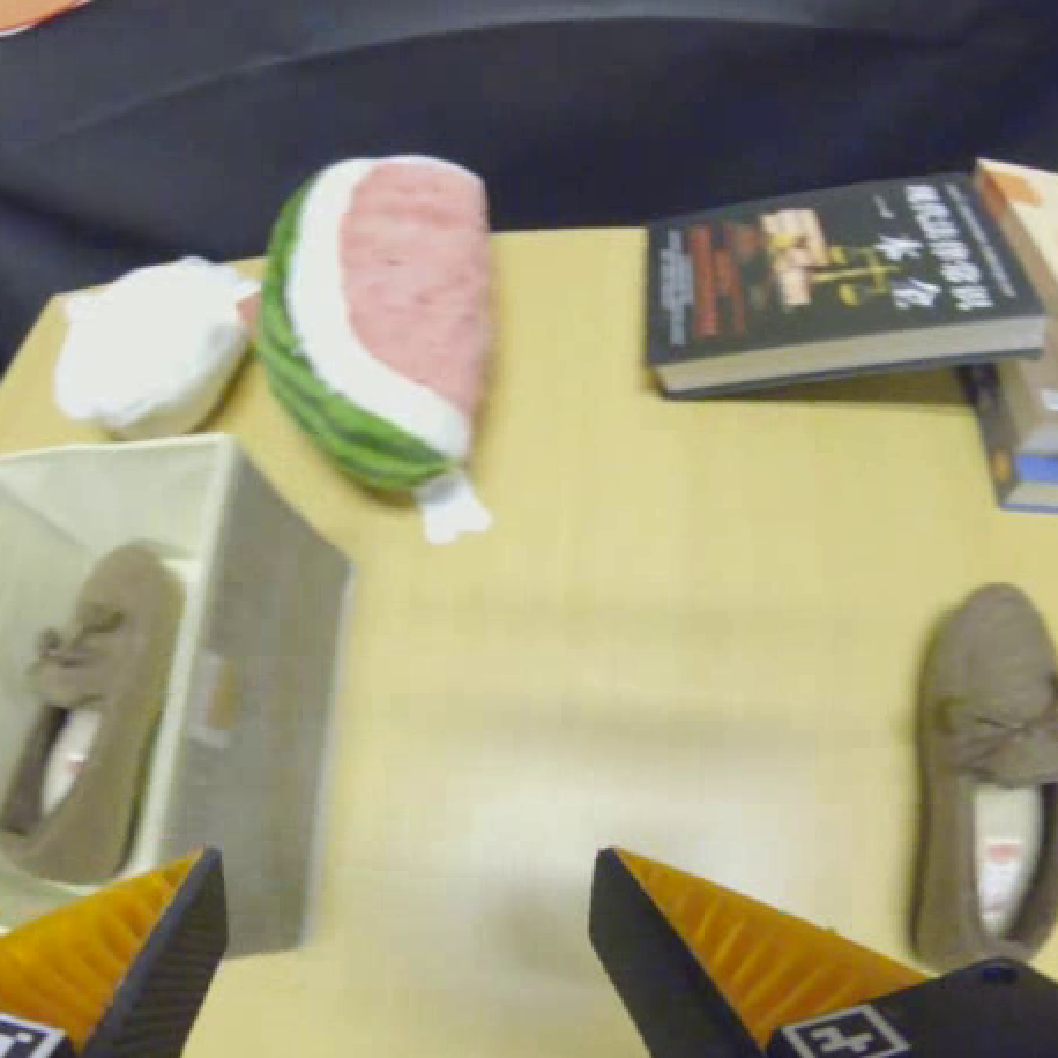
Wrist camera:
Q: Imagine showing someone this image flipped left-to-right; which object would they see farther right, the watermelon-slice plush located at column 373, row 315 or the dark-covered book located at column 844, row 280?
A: the watermelon-slice plush
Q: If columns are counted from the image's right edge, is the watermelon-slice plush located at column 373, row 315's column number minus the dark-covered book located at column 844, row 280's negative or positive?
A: positive
